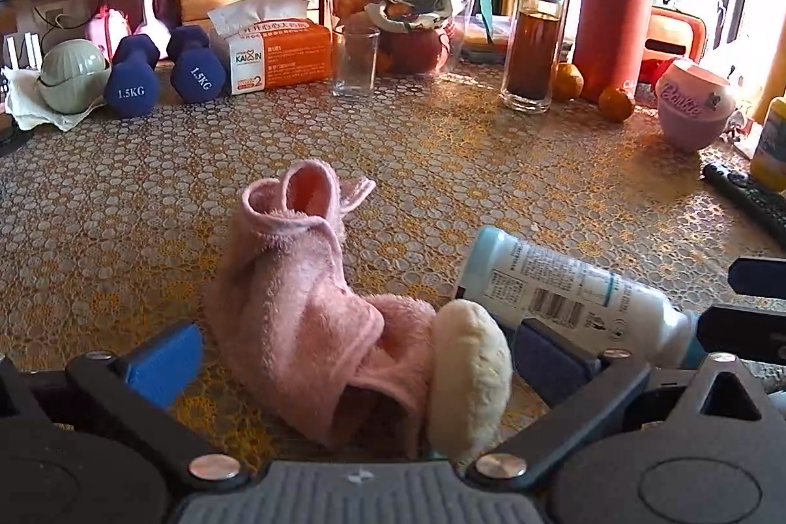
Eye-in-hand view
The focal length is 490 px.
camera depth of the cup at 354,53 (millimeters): 537
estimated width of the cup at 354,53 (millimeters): 50
